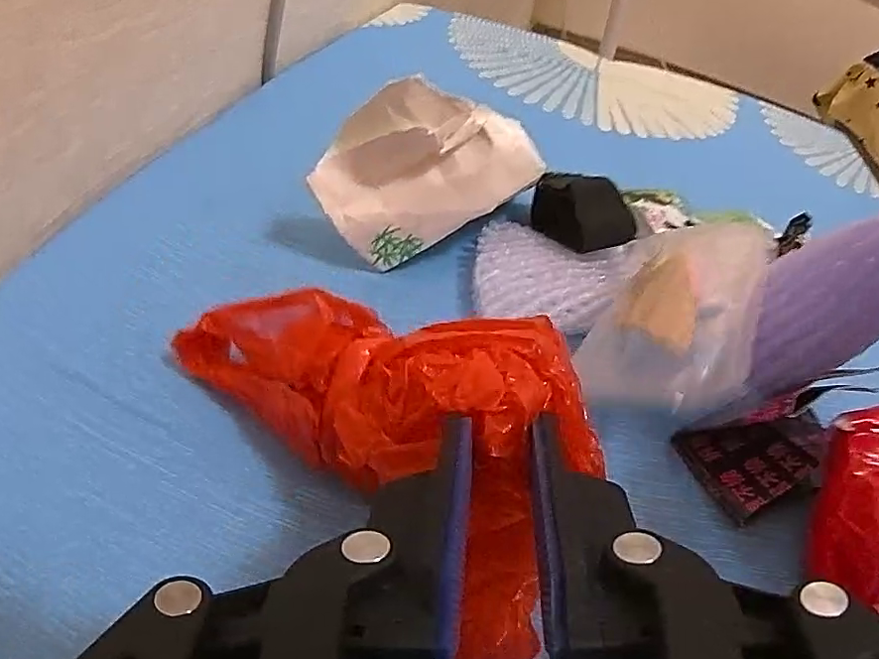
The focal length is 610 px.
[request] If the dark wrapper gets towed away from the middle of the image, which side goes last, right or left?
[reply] left
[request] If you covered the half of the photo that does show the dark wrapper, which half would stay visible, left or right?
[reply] left
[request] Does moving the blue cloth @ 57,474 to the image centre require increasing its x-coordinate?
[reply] yes
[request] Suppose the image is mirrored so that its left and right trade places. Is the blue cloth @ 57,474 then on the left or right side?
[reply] right
